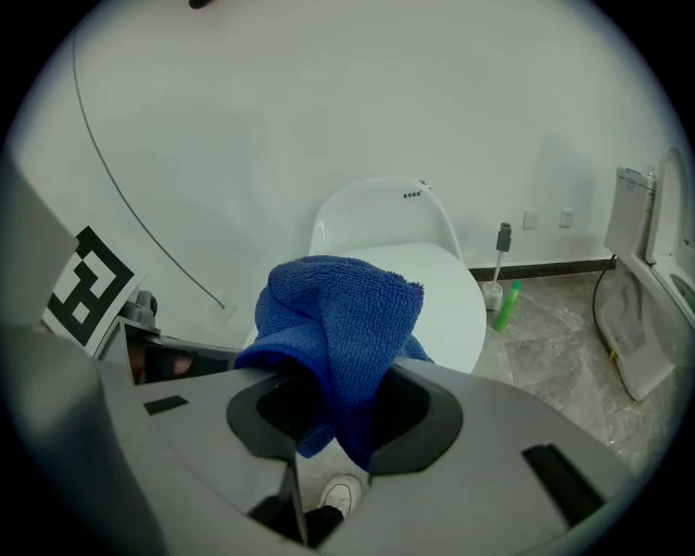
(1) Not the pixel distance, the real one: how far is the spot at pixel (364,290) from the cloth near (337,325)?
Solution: 20 millimeters
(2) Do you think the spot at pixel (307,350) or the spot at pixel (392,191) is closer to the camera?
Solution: the spot at pixel (307,350)
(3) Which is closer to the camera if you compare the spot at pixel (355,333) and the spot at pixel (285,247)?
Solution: the spot at pixel (355,333)
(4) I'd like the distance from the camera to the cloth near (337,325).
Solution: 71 millimeters
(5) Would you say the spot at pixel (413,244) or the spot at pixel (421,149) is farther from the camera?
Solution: the spot at pixel (421,149)
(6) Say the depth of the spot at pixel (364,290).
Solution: 74 millimeters
